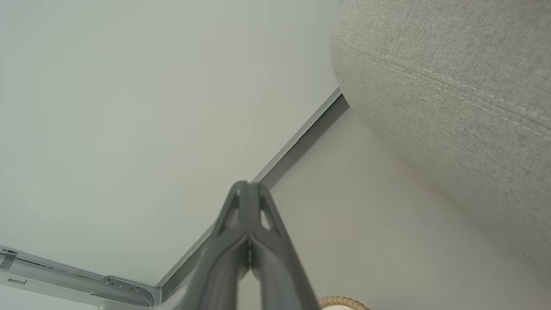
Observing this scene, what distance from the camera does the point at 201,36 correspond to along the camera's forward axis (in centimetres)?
56.9

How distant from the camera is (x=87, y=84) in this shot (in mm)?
541

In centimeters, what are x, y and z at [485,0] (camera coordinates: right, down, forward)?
(13.5, -9.9, 20.6)

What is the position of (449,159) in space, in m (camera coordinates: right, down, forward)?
(0.135, 0.004, 0.248)

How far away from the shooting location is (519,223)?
0.214 metres

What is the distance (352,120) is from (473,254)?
0.388 m

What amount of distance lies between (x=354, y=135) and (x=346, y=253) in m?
0.272

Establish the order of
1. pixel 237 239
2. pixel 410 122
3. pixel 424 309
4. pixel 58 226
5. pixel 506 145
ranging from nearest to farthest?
pixel 237 239 < pixel 506 145 < pixel 410 122 < pixel 424 309 < pixel 58 226

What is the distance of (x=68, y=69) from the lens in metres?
0.516

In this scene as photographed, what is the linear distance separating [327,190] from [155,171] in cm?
40.4

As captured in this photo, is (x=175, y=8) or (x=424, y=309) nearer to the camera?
(x=424, y=309)

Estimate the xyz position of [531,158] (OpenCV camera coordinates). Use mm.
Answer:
(142, 2, 179)

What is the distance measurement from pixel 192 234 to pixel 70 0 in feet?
1.990

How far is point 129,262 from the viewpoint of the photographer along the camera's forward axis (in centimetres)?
79.7

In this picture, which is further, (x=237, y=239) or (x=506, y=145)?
(x=506, y=145)

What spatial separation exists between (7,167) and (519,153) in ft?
2.630

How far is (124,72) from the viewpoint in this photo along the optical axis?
55.3 cm

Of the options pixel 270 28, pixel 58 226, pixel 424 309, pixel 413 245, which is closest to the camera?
pixel 424 309

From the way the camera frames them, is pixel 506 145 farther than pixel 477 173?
No

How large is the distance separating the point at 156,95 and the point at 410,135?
492mm

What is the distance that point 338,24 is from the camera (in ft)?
1.191

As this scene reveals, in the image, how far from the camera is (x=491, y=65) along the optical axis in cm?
19.5

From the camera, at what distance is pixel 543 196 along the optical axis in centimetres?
18.0
